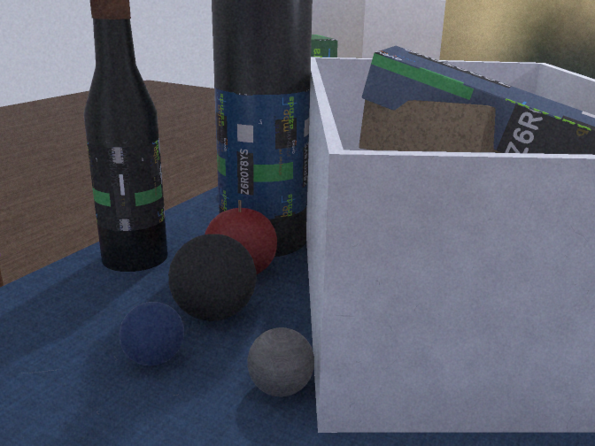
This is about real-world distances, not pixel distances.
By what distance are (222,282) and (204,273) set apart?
0.58 inches

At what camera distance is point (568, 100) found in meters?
0.560

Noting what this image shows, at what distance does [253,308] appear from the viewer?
0.472 metres

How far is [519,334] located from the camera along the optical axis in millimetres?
318

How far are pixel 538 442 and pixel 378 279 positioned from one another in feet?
0.473

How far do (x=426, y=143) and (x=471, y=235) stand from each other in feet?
0.473

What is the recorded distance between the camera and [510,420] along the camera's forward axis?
342mm

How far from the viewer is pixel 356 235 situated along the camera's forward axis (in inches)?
11.59

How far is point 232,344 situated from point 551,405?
21.5 centimetres

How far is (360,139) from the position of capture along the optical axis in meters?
0.461

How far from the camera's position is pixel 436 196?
28.7 cm

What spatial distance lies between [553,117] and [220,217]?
10.75 inches

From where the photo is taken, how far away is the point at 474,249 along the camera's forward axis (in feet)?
0.978

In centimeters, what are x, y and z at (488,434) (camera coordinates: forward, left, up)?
(34.4, -11.4, -12.6)

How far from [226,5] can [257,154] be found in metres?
0.126

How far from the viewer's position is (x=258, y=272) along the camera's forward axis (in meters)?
0.510

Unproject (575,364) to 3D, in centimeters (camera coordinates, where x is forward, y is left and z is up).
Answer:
(32.7, -15.8, -8.0)

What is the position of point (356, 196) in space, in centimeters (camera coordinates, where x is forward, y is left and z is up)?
(28.6, -2.9, 1.3)
